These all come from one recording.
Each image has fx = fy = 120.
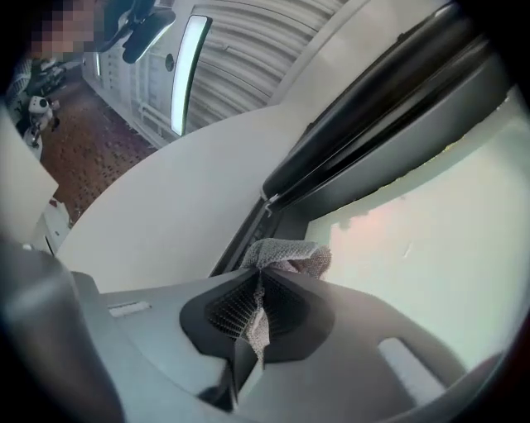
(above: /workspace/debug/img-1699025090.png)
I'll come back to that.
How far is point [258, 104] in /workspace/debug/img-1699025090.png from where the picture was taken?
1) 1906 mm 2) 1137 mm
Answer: 2
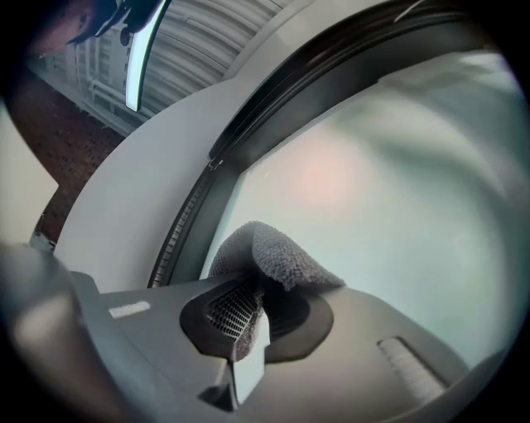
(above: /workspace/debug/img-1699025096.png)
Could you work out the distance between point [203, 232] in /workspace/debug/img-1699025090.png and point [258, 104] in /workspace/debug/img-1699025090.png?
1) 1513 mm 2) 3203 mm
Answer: 1
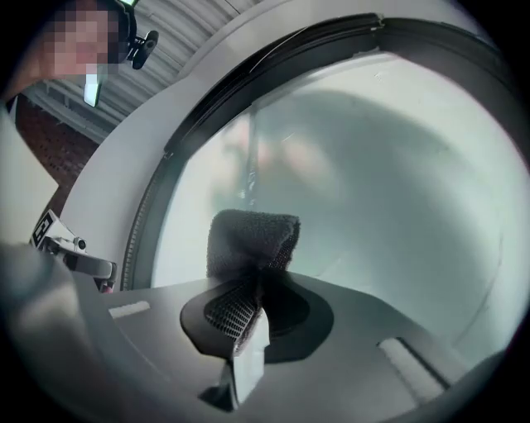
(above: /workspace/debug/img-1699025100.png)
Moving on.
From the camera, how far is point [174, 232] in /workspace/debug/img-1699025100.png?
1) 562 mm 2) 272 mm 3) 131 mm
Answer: 2
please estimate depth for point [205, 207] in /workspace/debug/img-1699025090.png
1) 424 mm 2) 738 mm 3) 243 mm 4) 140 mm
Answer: 3
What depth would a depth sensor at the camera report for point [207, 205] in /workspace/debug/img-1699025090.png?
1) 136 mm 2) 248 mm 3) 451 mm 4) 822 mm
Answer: 2
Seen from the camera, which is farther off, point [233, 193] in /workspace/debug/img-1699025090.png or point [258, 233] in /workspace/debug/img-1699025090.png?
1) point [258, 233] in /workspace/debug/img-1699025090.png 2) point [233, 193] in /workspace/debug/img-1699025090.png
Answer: 2
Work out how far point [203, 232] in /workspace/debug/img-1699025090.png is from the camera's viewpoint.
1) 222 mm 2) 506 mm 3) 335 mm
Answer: 1
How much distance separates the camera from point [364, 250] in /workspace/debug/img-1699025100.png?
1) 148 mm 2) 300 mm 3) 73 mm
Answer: 3
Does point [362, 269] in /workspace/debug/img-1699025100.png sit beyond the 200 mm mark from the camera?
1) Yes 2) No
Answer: 2
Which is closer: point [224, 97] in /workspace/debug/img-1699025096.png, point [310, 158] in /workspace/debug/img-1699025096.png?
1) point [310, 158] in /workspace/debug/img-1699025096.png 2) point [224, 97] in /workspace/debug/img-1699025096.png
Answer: 1
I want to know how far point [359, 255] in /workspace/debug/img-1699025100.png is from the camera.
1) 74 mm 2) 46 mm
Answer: 1
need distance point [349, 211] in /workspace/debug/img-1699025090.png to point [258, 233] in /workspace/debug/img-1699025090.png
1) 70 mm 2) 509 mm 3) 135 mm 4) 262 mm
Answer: 3
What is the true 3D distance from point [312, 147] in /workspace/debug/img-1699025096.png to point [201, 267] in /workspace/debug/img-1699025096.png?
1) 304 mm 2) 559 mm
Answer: 1
